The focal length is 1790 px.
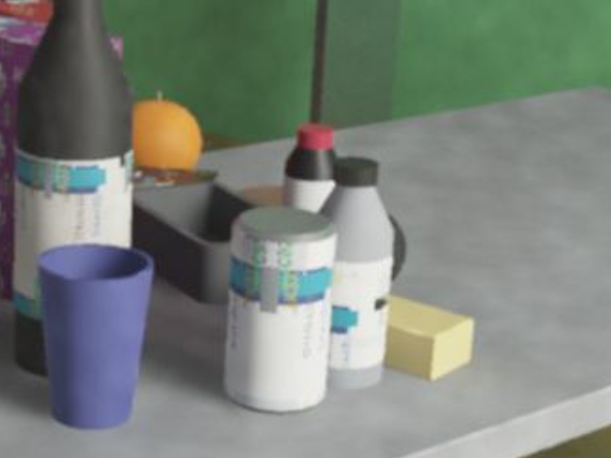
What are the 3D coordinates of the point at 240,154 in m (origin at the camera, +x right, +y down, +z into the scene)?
(-0.064, -0.073, 1.743)

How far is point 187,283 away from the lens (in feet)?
4.421

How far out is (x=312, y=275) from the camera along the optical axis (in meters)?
1.122

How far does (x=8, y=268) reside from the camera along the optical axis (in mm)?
1306

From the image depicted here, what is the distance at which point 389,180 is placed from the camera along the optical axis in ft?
5.540

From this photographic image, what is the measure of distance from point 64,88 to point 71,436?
0.715 feet

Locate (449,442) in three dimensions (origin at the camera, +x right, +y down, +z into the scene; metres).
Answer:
(0.091, 0.134, 1.126)

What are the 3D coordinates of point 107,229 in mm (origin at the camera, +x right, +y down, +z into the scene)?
(-128, 0, 1158)

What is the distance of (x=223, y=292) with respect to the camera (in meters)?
1.335

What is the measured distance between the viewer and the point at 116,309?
1.077 m

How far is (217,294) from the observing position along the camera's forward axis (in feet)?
4.374

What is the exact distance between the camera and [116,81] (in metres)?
1.141

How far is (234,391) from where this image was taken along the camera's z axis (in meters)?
1.153
